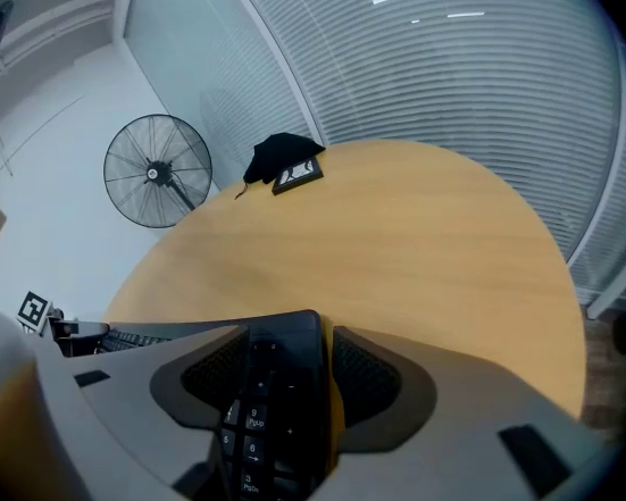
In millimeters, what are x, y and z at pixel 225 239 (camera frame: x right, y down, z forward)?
(-157, -19, 284)

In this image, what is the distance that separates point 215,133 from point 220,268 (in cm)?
105.8

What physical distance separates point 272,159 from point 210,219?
0.842 ft

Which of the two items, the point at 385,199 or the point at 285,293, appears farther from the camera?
the point at 385,199

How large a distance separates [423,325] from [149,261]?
0.67 m

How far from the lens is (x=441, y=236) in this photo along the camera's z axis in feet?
0.44

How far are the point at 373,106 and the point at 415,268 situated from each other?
0.58 metres

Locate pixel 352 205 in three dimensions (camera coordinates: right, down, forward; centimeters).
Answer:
(5.2, -5.8, 21.5)

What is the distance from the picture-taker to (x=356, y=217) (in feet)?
0.64

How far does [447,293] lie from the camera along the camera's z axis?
0.337 feet

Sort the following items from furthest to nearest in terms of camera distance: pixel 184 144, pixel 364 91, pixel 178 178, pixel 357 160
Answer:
1. pixel 178 178
2. pixel 184 144
3. pixel 364 91
4. pixel 357 160

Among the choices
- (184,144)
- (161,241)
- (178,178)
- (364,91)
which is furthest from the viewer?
(178,178)

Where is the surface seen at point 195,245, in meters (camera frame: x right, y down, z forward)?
(-0.251, -0.007, 0.321)

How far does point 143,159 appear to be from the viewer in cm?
70.4

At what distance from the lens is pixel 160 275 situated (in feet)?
0.97

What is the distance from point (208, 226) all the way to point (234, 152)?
0.78 m

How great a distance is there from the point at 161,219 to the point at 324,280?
1.29 metres

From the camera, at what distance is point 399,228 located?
0.16 metres

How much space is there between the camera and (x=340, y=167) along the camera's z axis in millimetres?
325

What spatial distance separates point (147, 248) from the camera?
1028 mm

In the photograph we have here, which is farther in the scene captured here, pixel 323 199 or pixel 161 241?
pixel 161 241

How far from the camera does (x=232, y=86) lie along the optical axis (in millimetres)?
540
